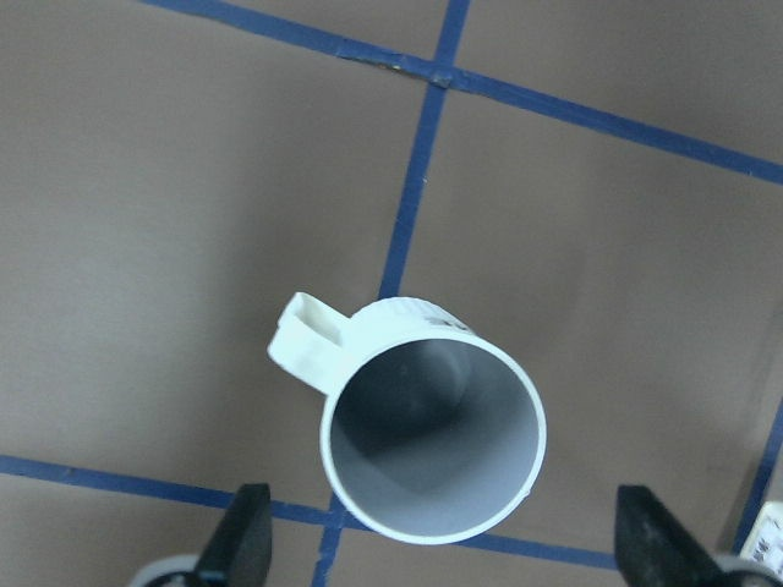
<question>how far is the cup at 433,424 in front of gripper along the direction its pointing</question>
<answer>about 15.6 cm</answer>
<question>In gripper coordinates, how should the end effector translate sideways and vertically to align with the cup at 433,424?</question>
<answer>0.9 cm to the right, then 3.2 cm down</answer>
